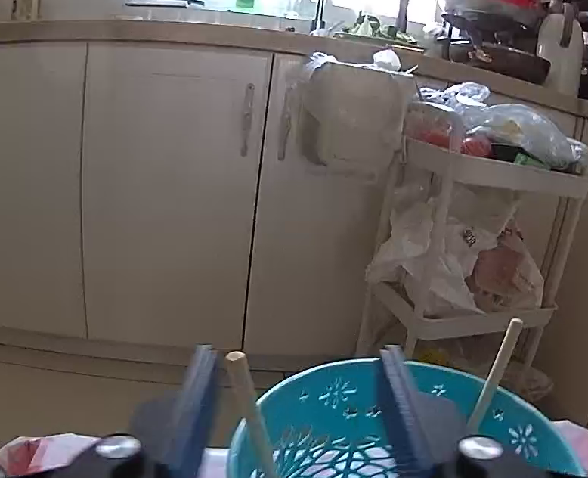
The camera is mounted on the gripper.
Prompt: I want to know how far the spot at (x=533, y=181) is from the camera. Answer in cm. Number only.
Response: 70.7

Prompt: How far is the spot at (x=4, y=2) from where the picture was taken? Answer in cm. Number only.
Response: 112.7

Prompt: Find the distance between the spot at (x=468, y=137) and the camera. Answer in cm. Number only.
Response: 68.1

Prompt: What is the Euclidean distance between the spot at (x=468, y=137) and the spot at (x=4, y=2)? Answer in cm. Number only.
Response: 140.1

